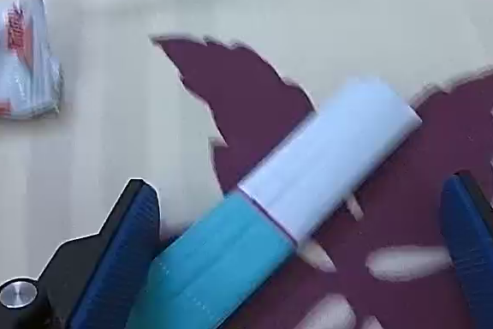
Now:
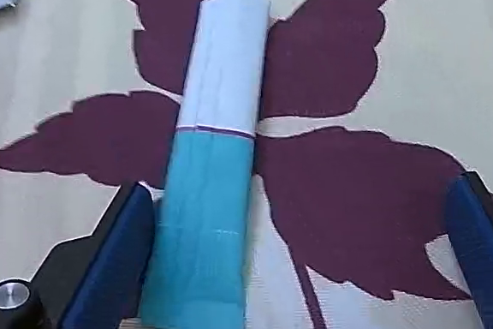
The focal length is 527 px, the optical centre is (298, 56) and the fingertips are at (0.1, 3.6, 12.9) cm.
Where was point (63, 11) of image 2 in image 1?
[119, 111]
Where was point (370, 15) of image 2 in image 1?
[483, 124]
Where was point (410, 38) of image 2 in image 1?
out of view
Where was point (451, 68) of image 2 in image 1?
out of view
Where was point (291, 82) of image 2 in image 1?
[402, 209]
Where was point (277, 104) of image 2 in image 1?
[391, 237]
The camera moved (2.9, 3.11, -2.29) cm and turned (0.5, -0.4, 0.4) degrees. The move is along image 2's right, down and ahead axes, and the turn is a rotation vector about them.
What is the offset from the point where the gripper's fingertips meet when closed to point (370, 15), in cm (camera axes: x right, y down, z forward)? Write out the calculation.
Match in image 1: (483, 124)
Lens distortion: small
Without the rotation = (483, 124) rotated by (-0.5, 0.4, -0.4) degrees = (488, 128)
Disparity in x = 488 - 370 = 118 px
Pixels from centre = 488 - 298 = 190 px
Depth = (focal length * move right - pixels from centre * move ahead) / disparity = (527 * 2.9 - 190 * (-2.29)) / 118 = (1528.3 - (-435.1)) / 118 = 1963.4 / 118 = 16.6 cm
Right of the camera = (x - centre x) * depth / focal length = (370 - 298) * 16.6 / 527 = 2.3 cm
Down from the camera = (y - centre y) * depth / focal length = (15 - 56) * 16.6 / 527 = -1.3 cm
From the fingertips = (right, down, depth) - fingertips = (2.3, -1.3, 16.6) - (0.1, 3.6, 12.9) = (2.2, -4.9, 3.7) cm
Between the fingers? no
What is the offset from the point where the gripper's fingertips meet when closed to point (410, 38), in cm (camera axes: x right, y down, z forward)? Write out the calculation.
Match in image 1: out of view, so can't triangulate
Depth ~ 15.6 cm
Right of the camera = (x - centre x) * depth / focal length = (410 - 298) * 15.6 / 527 = 3.3 cm
Down from the camera = (y - centre y) * depth / focal length = (38 - 56) * 15.6 / 527 = -0.5 cm
From the fingertips = (right, down, depth) - fingertips = (3.3, -0.5, 15.6) - (0.1, 3.6, 12.9) = (3.2, -4.1, 2.7) cm
Between the fingers? no
